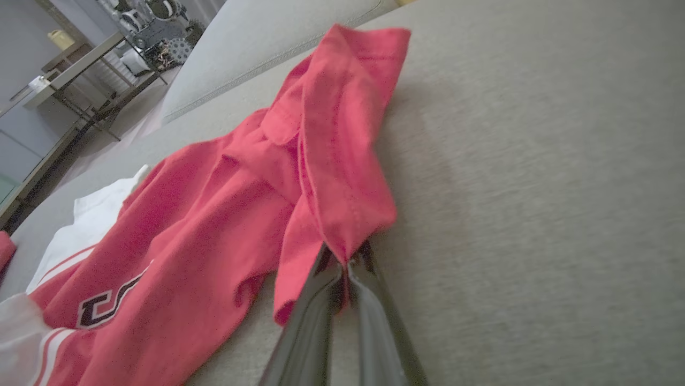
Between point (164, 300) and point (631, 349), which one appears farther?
point (164, 300)

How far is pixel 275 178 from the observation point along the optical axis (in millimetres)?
133

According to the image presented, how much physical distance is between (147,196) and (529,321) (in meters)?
0.231

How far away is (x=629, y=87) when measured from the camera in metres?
0.127

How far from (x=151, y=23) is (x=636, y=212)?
3.250 m

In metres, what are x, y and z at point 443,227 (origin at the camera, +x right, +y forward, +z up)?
(0.047, 0.124, -0.006)

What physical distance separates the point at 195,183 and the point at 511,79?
224mm

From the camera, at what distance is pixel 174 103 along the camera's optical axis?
21.58 inches

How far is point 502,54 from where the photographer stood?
0.174 metres

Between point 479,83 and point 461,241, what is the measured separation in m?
0.112

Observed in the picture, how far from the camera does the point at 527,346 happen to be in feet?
0.306

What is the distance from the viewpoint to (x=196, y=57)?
2.039ft

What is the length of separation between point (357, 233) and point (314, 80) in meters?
0.077

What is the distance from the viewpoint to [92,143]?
6.649 feet

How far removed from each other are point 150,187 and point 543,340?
0.238 metres

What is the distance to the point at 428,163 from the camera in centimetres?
14.6

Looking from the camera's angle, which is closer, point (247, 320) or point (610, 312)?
point (610, 312)

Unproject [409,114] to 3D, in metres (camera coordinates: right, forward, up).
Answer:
(0.043, 0.173, 0.065)

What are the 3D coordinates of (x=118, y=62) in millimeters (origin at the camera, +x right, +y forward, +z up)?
(-2315, 2607, 1570)

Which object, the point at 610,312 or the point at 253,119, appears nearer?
the point at 610,312

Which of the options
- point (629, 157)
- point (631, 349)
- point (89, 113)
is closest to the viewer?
point (631, 349)

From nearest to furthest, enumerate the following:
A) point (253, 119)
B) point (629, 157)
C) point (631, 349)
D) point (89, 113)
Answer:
1. point (631, 349)
2. point (629, 157)
3. point (253, 119)
4. point (89, 113)

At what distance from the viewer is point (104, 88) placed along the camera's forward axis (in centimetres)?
255.9
